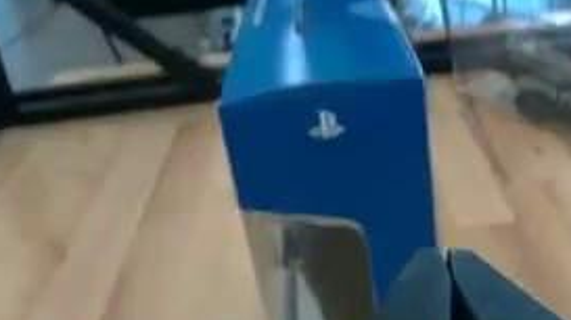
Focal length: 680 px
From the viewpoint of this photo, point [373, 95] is 20.9 centimeters away.
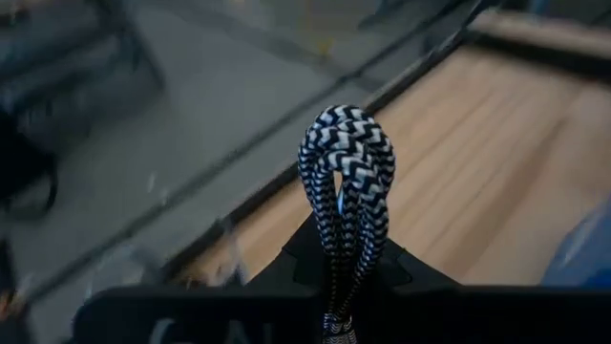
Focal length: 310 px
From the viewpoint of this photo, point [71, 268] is 142.1 centimeters away.
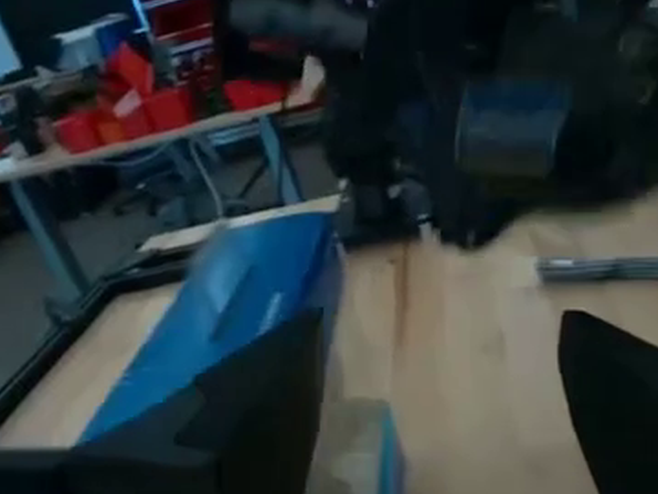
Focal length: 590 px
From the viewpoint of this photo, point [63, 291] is 358.6 centimeters away.
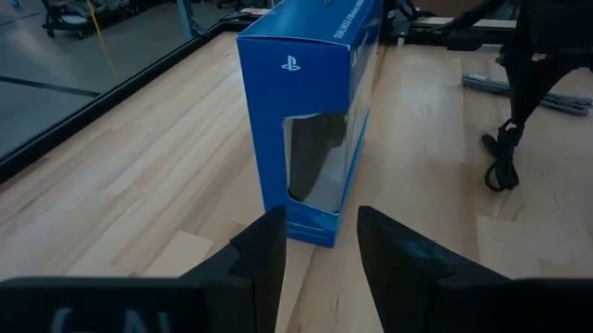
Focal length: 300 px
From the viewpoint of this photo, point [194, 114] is 46.6 centimeters away.
